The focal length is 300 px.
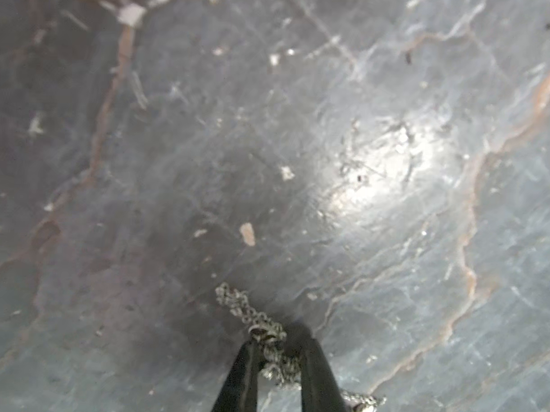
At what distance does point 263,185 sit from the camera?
0.256ft

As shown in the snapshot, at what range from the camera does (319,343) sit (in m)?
0.10

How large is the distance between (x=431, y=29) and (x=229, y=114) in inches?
2.00

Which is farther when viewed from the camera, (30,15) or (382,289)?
(382,289)

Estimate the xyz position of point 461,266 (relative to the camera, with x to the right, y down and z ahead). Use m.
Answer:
(0.057, 0.017, 0.093)

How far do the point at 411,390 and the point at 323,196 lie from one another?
0.257 ft

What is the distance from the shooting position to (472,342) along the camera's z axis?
10.4 centimetres

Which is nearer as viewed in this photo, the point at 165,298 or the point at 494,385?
the point at 165,298

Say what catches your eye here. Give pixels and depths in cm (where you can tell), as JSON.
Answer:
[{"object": "bench", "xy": [402, 118], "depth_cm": 7.5}, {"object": "necklace", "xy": [243, 311]}]

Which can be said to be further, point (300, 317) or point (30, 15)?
point (300, 317)

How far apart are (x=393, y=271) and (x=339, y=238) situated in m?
0.02

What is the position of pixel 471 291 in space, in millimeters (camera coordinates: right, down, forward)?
(62, 25, 96)

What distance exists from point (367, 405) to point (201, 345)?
0.206 ft

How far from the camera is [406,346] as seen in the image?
0.334ft

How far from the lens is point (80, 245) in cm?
7.9

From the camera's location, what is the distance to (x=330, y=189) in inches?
3.15

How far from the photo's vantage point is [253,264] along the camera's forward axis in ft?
0.28

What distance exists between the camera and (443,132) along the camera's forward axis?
7.7 cm
